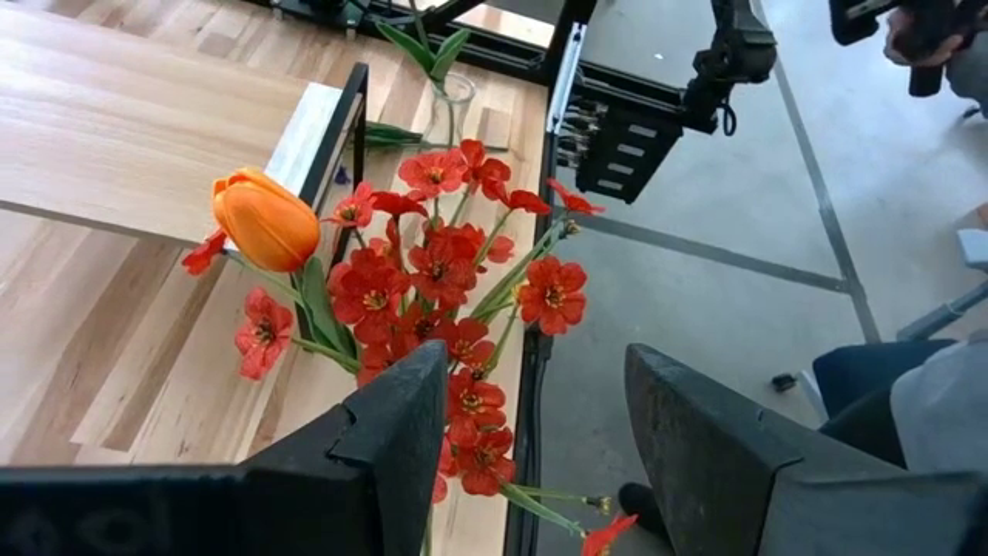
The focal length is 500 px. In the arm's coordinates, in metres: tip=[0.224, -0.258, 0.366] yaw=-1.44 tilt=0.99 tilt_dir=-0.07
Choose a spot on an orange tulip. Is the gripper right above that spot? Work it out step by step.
Orange tulip: pixel (269, 223)
Where the gripper would land: below the image
Error right in the image ≈ -0.082 m
Error up in the image ≈ 0.081 m
Image right, in the arm's axes = (cos(yaw), sin(yaw)) = (cos(-1.44), sin(-1.44)) = (0.130, -0.991)
Image up, in the arm's axes = (-sin(yaw), cos(yaw)) = (0.991, 0.130)
Move = error right · image right + error up · image up = -0.082 · (0.130, -0.991) + 0.081 · (0.991, 0.130) = (0.070, 0.092) m
New position = tip + move = (0.224, -0.258) + (0.070, 0.092) = (0.294, -0.166) m
Length of the move = √(0.070² + 0.092²) = 0.116 m
Lined up (within 0.02 m)? 0.116 ≥ 0.02, so no
